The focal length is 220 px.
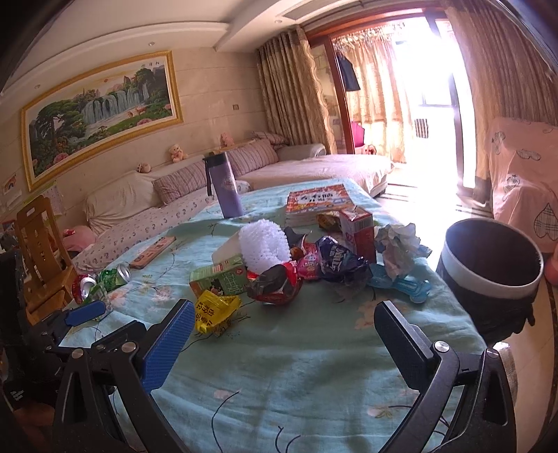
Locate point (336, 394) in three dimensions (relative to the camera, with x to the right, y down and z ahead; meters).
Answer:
(0.047, 0.137, 0.148)

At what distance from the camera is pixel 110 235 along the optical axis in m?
1.370

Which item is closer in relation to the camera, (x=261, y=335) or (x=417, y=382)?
(x=417, y=382)

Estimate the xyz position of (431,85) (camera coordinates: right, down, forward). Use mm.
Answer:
(2266, -2347, 2037)

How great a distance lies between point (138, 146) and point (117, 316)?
2320 mm

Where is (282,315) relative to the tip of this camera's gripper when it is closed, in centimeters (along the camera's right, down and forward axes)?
(-0.2, 5.8, 12.8)

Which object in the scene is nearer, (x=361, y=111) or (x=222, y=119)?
(x=222, y=119)

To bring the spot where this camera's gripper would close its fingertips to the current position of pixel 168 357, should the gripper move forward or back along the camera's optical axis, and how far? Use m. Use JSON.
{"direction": "back", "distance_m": 0.055}

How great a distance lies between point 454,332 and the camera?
14.8 cm

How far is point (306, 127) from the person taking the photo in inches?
96.98

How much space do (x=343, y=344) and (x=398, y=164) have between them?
3.593 m

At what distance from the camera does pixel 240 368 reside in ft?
0.635

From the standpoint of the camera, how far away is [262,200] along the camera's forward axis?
718 millimetres

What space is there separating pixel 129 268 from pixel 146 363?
55.7 centimetres

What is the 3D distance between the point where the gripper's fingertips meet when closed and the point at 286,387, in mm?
107

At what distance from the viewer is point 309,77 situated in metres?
2.025

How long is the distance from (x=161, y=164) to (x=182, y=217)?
1.065m

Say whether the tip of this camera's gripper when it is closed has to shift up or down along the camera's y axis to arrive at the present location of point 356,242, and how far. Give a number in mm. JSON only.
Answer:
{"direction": "up", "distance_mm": 32}

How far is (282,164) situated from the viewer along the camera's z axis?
2260 millimetres

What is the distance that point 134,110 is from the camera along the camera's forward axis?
1.643 m

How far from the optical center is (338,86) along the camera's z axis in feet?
6.678

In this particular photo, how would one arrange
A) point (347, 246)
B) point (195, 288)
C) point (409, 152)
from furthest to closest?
point (409, 152) → point (347, 246) → point (195, 288)

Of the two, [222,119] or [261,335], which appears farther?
[222,119]

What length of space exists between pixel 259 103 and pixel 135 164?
76.78 inches

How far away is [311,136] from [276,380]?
2740mm

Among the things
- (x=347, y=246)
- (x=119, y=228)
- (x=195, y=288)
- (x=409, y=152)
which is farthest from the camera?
(x=409, y=152)

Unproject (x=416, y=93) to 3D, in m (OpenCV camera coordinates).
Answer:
(2.107, -2.312, 2.309)
